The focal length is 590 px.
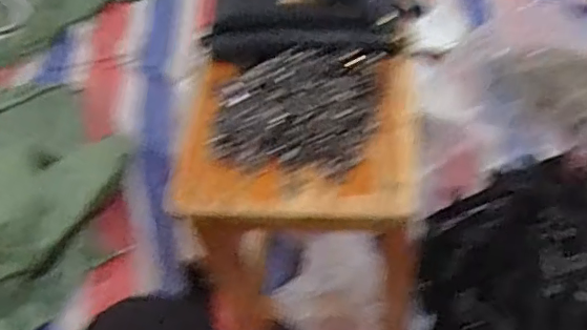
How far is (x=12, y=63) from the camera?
47.62 inches

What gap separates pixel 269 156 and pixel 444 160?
0.48 m

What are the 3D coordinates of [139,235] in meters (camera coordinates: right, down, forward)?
(-0.252, 0.116, 0.973)

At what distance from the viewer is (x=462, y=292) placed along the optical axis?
810 millimetres

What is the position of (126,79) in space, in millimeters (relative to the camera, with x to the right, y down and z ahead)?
(-328, -169, 1176)

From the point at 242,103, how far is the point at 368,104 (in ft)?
0.40

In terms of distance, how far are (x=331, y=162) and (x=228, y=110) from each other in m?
0.11

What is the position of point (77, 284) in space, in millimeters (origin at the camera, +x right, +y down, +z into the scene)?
(-334, 185, 925)

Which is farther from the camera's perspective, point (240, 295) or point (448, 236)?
point (448, 236)

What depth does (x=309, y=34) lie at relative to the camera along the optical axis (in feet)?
2.04

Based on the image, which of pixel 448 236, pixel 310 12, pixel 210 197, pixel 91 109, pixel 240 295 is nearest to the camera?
pixel 210 197

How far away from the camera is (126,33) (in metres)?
1.27

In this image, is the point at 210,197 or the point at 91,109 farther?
the point at 91,109

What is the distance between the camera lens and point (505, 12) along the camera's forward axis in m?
0.98

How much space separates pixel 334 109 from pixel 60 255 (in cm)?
57.6

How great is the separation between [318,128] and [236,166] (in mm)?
85

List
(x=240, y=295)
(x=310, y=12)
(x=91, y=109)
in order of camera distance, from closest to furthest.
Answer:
(x=310, y=12) → (x=240, y=295) → (x=91, y=109)

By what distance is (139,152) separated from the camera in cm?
101.7

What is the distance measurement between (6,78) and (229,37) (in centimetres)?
78.8

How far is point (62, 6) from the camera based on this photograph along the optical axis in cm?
127.3

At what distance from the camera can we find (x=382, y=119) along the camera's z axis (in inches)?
22.07

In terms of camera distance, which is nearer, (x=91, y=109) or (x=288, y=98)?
(x=288, y=98)

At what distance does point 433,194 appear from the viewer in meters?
0.91
